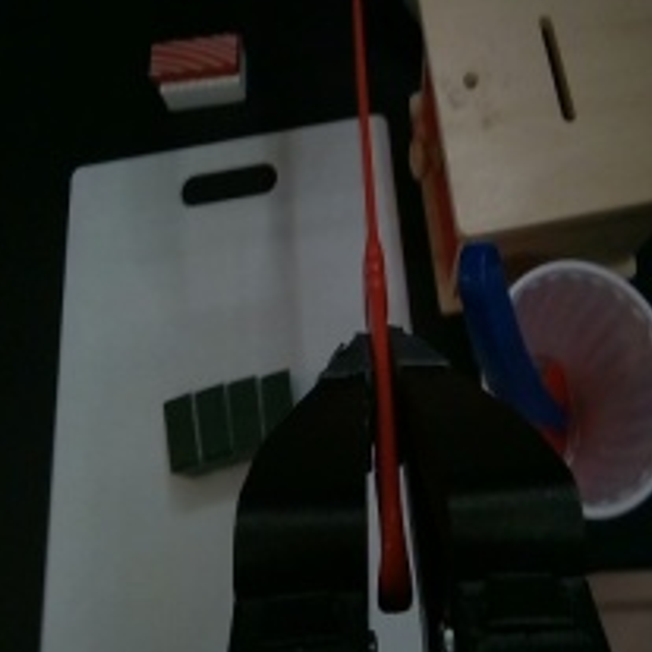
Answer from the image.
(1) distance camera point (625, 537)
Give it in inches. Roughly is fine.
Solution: Roughly 13 in
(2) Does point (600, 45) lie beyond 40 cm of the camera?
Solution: Nope
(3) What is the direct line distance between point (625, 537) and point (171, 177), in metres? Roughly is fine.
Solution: Roughly 0.41 m
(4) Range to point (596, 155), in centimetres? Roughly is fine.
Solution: Roughly 27 cm
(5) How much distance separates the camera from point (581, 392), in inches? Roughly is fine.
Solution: Roughly 13 in
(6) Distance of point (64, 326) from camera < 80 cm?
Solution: Yep
